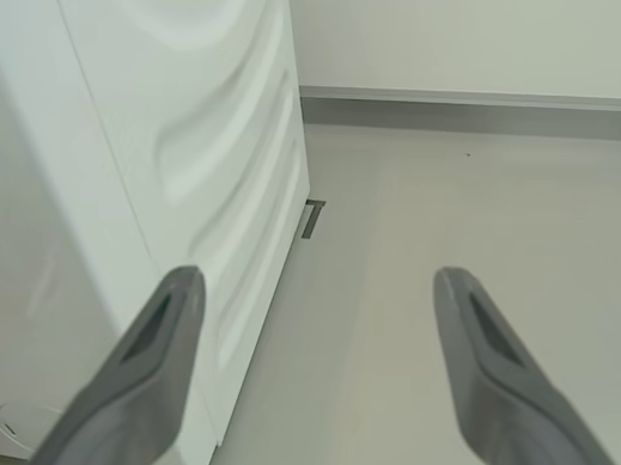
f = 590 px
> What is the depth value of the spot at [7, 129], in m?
0.260 m
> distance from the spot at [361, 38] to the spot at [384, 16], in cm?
4.5 cm
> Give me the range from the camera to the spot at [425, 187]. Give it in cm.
83.0 cm
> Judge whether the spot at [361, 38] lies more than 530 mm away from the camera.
yes
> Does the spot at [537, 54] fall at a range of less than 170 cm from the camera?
yes
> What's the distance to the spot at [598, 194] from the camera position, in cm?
79.3 cm
